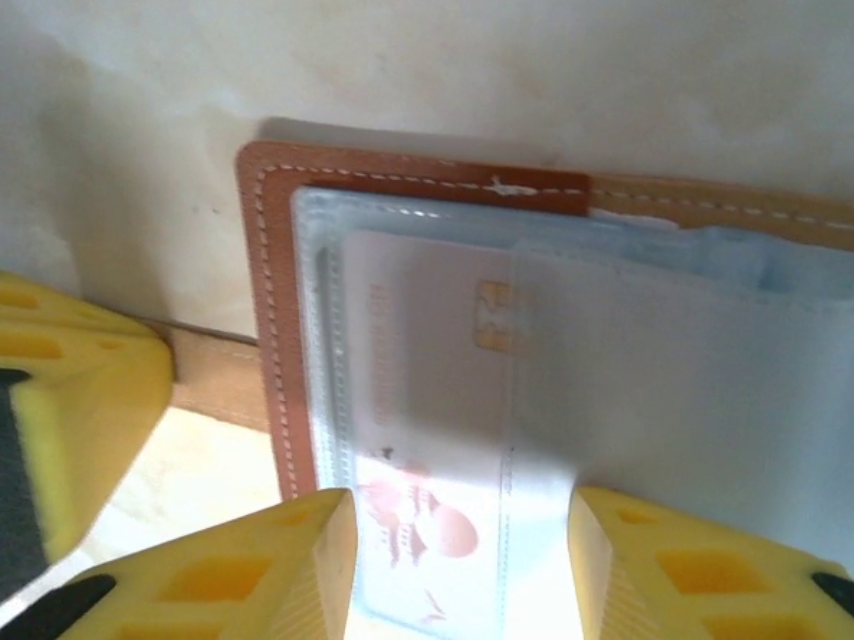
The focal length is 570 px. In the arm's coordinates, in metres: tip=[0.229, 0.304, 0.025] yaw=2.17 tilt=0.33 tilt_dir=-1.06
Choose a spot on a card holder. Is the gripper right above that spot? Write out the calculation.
Card holder: pixel (506, 358)
Where the gripper would land: (480, 476)
Offset right in the image: about 0.003 m
Offset up in the image: about 0.024 m
Image right, in the arm's axes = (cos(yaw), sin(yaw)) = (cos(2.17), sin(2.17)) = (-0.564, 0.826)
Image up, in the arm's axes = (-sin(yaw), cos(yaw)) = (-0.826, -0.564)
Move = offset right * image right + offset up * image up = 0.003 * (-0.564, 0.826) + 0.024 * (-0.826, -0.564) = (-0.022, -0.011) m
New position = tip + move = (0.229, 0.304) + (-0.022, -0.011) = (0.207, 0.293) m
Length of the move = sqrt((-0.022)^2 + (-0.011)^2) = 0.025 m
Lined up (within 0.02 m)? 0.025 >= 0.02, so no
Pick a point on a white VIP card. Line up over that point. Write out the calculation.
White VIP card: pixel (426, 338)
Where the gripper would land: (480, 476)
Offset right in the image: about -0.010 m
Offset up in the image: about 0.026 m
Image right, in the arm's axes = (cos(yaw), sin(yaw)) = (cos(2.17), sin(2.17)) = (-0.564, 0.826)
Image up, in the arm's axes = (-sin(yaw), cos(yaw)) = (-0.826, -0.564)
Move = offset right * image right + offset up * image up = -0.010 * (-0.564, 0.826) + 0.026 * (-0.826, -0.564) = (-0.016, -0.023) m
New position = tip + move = (0.229, 0.304) + (-0.016, -0.023) = (0.213, 0.281) m
Length of the move = sqrt((-0.016)^2 + (-0.023)^2) = 0.028 m
Lined up before the move (within 0.02 m)? 0.028 >= 0.02, so no
